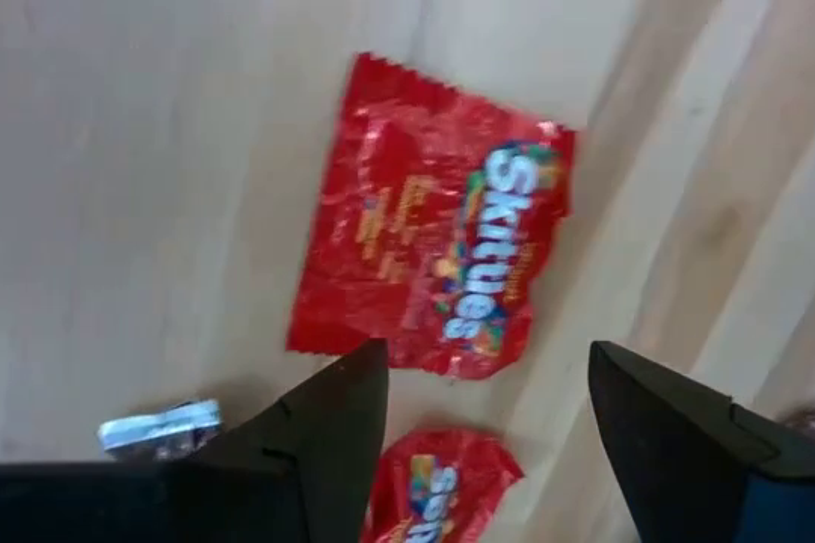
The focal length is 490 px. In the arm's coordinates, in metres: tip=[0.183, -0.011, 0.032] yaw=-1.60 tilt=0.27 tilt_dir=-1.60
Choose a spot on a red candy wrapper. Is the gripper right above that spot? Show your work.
Red candy wrapper: at (429, 240)
Going straight down, the gripper lands at: (447, 300)
Offset right in the picture ≈ -0.006 m
Offset up in the picture ≈ 0.019 m
Picture right, in the arm's axes = (cos(yaw), sin(yaw)) = (cos(-1.60), sin(-1.60)) = (-0.029, -1.000)
Picture up, in the arm's axes = (-sin(yaw), cos(yaw)) = (1.000, -0.029)
Move = offset right × picture right + offset up × picture up = -0.006 × (-0.029, -1.000) + 0.019 × (1.000, -0.029) = (0.019, 0.005) m
Goal = tip + move = (0.183, -0.011) + (0.019, 0.005) = (0.202, -0.006) m
Distance to move = √(0.019² + 0.005²) = 0.01965 m
Lined up (within 0.02 m)? 0.01965 < 0.02, so yes
